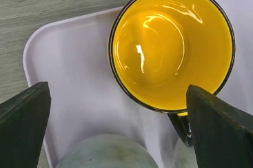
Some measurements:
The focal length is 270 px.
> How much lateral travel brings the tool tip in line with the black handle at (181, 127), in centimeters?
Roughly 4.8 centimeters to the right.
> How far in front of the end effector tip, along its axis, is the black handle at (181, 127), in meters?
Roughly 0.008 meters ahead of the tips.
